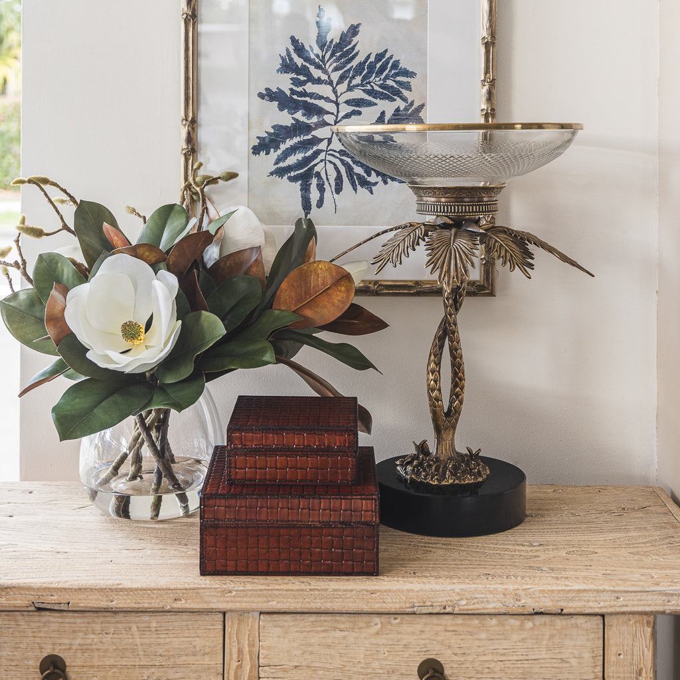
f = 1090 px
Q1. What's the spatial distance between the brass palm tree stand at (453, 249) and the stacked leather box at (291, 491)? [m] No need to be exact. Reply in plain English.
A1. The distance from the brass palm tree stand at (453, 249) to the stacked leather box at (291, 491) is 0.4 metres.

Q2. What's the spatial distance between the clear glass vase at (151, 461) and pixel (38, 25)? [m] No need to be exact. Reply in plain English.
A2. The distance from the clear glass vase at (151, 461) to pixel (38, 25) is 0.6 metres.

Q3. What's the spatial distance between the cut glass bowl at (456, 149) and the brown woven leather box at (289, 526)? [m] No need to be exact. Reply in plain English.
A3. The distance from the cut glass bowl at (456, 149) to the brown woven leather box at (289, 526) is 0.5 metres.

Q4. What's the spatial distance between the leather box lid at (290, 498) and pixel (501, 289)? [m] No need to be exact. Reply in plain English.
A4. The distance from the leather box lid at (290, 498) to pixel (501, 289) is 0.5 metres.

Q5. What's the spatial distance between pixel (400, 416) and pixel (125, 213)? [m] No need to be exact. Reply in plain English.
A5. The distance from pixel (400, 416) to pixel (125, 213) is 0.5 metres.

